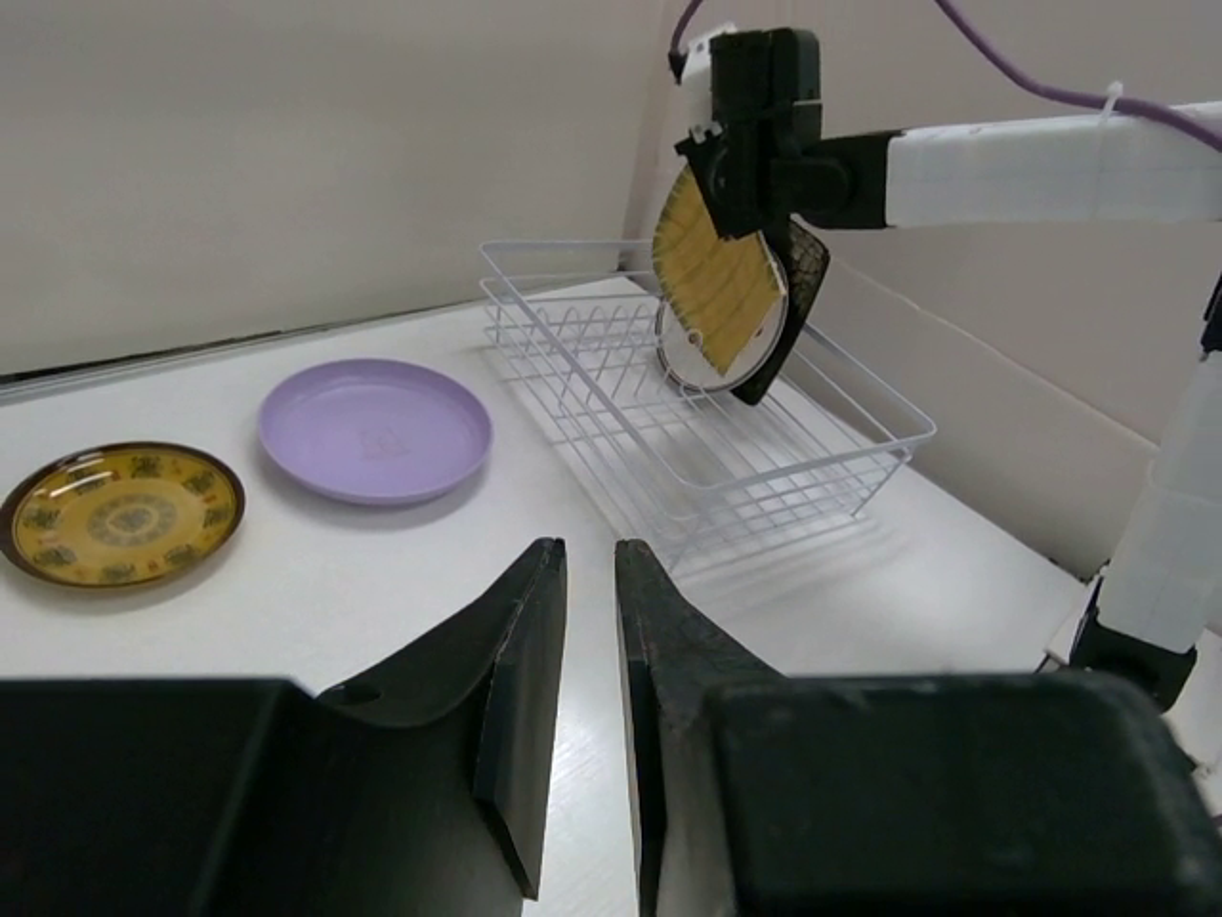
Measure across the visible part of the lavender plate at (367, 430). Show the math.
Real span ≈ 19.4 cm
Edges: (260, 432), (491, 432)
Span in pixels = 491 - 260 = 231 px
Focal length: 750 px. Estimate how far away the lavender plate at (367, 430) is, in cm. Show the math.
Depth = focal length * real span / span in pixels = 750 * 19.4 / 231 = 63.0 cm
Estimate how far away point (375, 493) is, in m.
0.61
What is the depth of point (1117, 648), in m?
0.49
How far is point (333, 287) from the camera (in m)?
0.80
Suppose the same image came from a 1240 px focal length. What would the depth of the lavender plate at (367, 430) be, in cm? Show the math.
Depth = focal length * real span / span in pixels = 1240 * 19.4 / 231 = 104.1 cm
